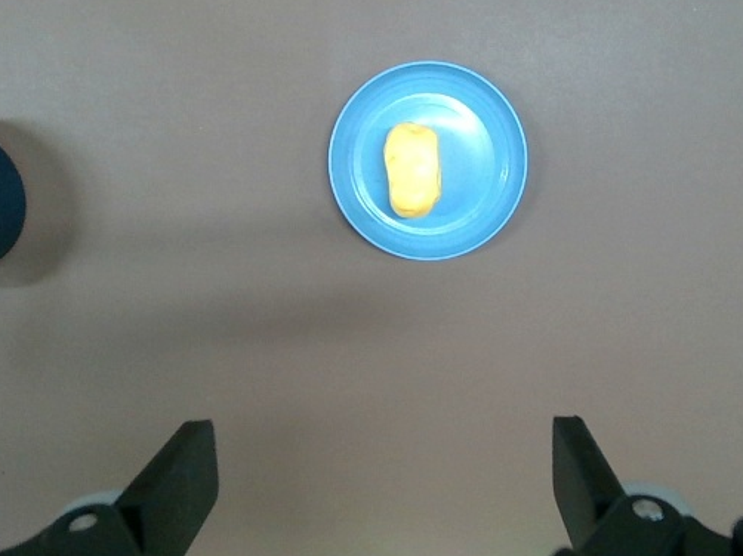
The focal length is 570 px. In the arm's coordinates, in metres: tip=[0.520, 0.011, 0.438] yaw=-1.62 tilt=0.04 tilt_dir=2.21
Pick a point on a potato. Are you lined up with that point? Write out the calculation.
Potato: pixel (412, 170)
Spot straight below the gripper: (421, 217)
Offset right in the picture ≈ -0.008 m
Offset up in the picture ≈ 0.051 m
Picture right, in the arm's axes = (cos(yaw), sin(yaw)) = (cos(-1.62), sin(-1.62)) = (-0.049, -0.999)
Picture up, in the arm's axes = (-sin(yaw), cos(yaw)) = (0.999, -0.049)
Move = offset right · picture right + offset up · picture up = -0.008 · (-0.049, -0.999) + 0.051 · (0.999, -0.049) = (0.051, 0.005) m
Goal = tip + move = (0.520, 0.011) + (0.051, 0.005) = (0.571, 0.016) m
Length of the move = √(0.051² + 0.005²) = 0.051 m
Lined up (within 0.02 m)? 0.051 ≥ 0.02, so no
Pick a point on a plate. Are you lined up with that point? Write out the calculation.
Plate: pixel (484, 181)
Spot straight below the gripper: (421, 217)
Offset right in the picture ≈ 0.064 m
Offset up in the picture ≈ 0.036 m
Picture right, in the arm's axes = (cos(yaw), sin(yaw)) = (cos(-1.62), sin(-1.62)) = (-0.049, -0.999)
Picture up, in the arm's axes = (-sin(yaw), cos(yaw)) = (0.999, -0.049)
Move = offset right · picture right + offset up · picture up = 0.064 · (-0.049, -0.999) + 0.036 · (0.999, -0.049) = (0.033, -0.066) m
Goal = tip + move = (0.520, 0.011) + (0.033, -0.066) = (0.553, -0.055) m
Length of the move = √(0.033² + (-0.066)²) = 0.074 m
Lined up (within 0.02 m)? 0.074 ≥ 0.02, so no
